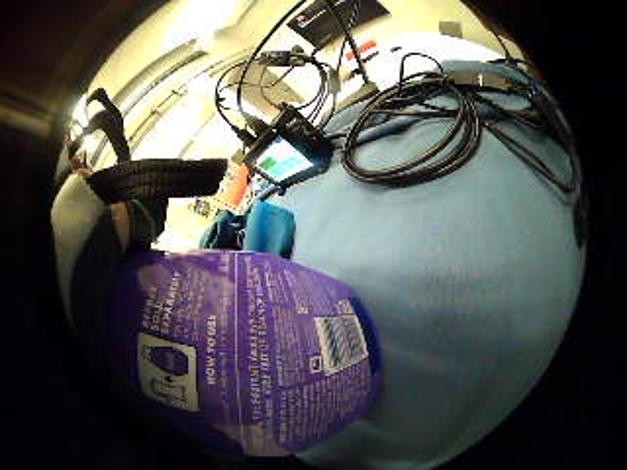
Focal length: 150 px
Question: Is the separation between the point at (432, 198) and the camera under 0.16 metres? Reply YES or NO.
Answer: YES

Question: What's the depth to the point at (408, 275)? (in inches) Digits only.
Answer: 3.4

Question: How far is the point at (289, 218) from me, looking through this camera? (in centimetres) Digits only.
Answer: 21.0

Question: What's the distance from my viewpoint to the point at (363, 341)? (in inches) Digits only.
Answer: 2.9

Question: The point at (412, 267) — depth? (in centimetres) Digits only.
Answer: 8.8

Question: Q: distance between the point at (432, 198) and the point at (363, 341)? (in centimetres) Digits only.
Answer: 10.9

